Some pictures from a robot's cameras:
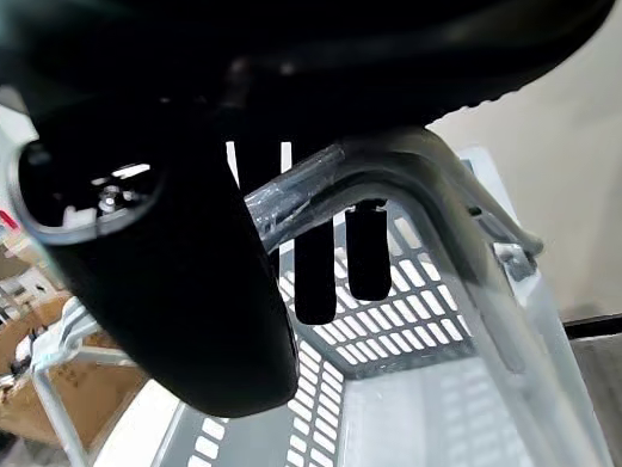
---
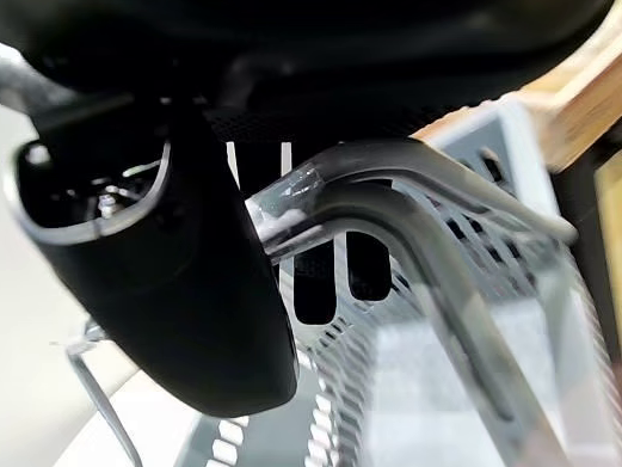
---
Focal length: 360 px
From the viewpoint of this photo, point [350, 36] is 1.9 inches away.
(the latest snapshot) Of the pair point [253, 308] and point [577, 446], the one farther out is point [577, 446].
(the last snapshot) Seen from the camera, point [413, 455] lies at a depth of 13.1 inches.
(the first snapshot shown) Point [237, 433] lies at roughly 11.8 inches from the camera.
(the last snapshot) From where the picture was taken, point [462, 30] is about 1.9 inches away.
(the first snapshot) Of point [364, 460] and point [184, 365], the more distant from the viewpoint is point [364, 460].
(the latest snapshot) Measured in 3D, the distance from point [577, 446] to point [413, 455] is 7.0 inches.
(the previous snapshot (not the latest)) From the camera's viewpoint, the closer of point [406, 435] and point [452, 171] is point [452, 171].
